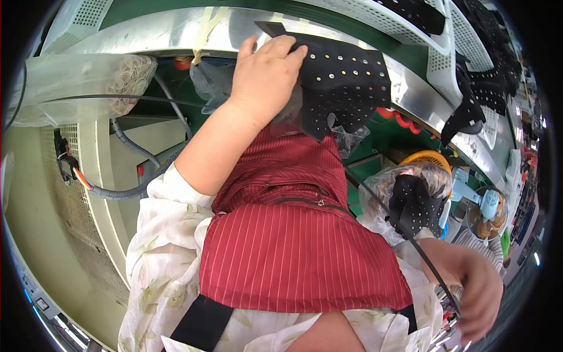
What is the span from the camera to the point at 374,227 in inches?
18.77

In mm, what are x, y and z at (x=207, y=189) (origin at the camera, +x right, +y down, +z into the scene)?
(-91, 19, 225)

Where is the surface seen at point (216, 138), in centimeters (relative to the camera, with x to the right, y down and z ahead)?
(-7.1, -4.3, 20.5)

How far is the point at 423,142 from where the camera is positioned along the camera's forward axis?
3.177 feet

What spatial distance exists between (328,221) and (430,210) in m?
0.45

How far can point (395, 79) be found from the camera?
0.811ft

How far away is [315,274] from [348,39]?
13.33 inches

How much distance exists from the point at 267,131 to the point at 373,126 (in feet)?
2.69

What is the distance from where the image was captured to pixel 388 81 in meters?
0.22

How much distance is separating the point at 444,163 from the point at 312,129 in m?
0.64

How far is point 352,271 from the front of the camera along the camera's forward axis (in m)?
0.16

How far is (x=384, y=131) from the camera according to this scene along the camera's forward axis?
941 millimetres

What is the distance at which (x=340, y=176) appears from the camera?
50.4cm

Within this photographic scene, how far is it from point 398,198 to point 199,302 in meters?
0.60

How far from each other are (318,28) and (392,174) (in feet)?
1.52

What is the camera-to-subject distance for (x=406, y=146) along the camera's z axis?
0.91m

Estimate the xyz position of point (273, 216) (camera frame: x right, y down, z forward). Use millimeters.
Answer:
(-3, 46, 195)

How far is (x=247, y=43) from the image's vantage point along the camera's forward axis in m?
0.19
